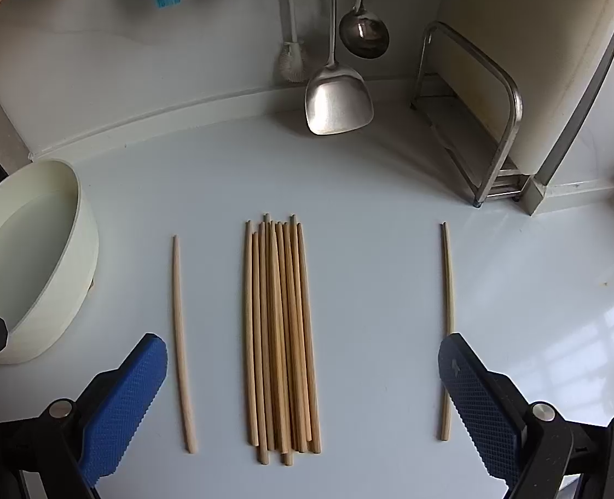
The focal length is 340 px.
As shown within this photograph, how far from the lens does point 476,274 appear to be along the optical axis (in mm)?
331

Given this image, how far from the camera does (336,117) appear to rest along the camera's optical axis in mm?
425

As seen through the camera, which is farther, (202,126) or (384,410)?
(202,126)

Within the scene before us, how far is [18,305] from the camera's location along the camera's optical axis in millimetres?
292

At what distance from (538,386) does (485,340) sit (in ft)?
0.266

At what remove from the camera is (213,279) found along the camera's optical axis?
33.9cm

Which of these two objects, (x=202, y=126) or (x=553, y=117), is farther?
(x=202, y=126)

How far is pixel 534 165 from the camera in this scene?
0.304 meters

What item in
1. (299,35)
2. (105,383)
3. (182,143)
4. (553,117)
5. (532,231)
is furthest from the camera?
(182,143)

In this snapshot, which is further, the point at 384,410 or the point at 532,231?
the point at 532,231

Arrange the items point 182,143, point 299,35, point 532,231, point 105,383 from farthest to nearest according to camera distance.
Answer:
point 182,143 > point 299,35 > point 532,231 > point 105,383

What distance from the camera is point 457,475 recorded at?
225 mm

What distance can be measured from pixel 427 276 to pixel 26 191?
1.841 ft

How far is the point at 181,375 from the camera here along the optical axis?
0.282m

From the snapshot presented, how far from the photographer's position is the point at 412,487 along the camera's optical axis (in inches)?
8.81

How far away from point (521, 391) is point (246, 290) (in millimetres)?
296

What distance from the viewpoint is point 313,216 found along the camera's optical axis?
0.379 m

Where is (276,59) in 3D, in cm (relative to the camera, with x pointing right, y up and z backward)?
(-4.3, 27.2, -42.6)

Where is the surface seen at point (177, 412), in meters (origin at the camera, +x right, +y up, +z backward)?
(-0.118, -0.149, -0.265)

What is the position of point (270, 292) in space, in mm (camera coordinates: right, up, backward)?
(-36, -42, -323)

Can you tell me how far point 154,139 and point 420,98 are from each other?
0.424 m

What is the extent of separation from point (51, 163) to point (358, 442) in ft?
1.614

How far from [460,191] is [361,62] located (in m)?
0.240
